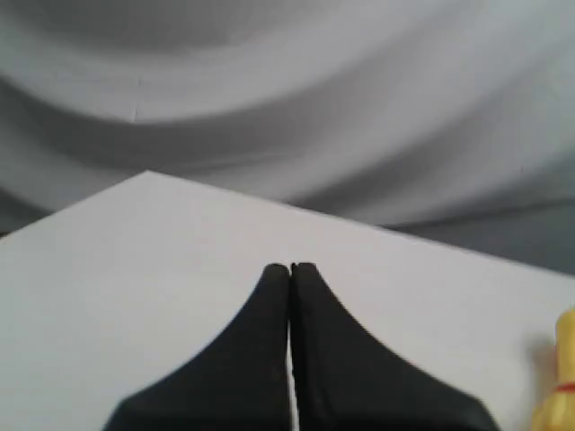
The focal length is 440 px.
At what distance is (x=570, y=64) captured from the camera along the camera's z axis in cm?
79.5

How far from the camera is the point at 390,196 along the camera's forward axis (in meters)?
0.99

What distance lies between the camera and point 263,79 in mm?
956

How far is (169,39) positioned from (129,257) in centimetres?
60.7

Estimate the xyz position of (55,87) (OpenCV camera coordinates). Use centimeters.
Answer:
(-55.4, -25.9, 107.2)

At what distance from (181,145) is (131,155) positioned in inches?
5.65

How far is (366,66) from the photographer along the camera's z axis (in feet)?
2.92

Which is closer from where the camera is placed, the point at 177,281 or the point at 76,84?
the point at 177,281

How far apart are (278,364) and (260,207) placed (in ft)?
2.22

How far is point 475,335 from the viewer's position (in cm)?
49.7

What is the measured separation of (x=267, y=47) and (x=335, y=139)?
243mm

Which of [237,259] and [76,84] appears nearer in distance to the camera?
[237,259]

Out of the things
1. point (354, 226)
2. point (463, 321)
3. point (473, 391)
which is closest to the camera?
point (473, 391)

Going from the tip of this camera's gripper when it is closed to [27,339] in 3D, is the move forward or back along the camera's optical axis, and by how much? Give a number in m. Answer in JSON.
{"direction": "forward", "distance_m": 0.286}

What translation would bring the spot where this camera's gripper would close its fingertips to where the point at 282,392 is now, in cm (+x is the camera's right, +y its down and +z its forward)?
(-0.2, -0.6, -6.1)

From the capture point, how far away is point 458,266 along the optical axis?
0.65m

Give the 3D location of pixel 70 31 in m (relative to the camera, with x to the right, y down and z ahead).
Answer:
(-0.496, -0.377, 1.028)

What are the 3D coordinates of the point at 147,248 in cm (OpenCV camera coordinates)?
(-18.1, 6.9, 58.0)

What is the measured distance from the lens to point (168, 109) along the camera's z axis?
102.9cm

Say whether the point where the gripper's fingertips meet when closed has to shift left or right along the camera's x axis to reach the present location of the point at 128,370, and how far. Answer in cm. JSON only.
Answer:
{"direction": "left", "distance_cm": 13.9}

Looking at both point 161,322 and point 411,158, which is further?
point 411,158

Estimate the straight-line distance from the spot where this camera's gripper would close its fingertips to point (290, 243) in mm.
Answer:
523

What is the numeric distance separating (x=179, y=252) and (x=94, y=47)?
0.68m

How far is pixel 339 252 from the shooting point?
63.5cm

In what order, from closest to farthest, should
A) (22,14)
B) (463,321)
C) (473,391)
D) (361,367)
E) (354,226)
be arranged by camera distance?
(361,367) < (473,391) < (463,321) < (354,226) < (22,14)

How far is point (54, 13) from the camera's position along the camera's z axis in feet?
3.35

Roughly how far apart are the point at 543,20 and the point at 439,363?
0.65 metres
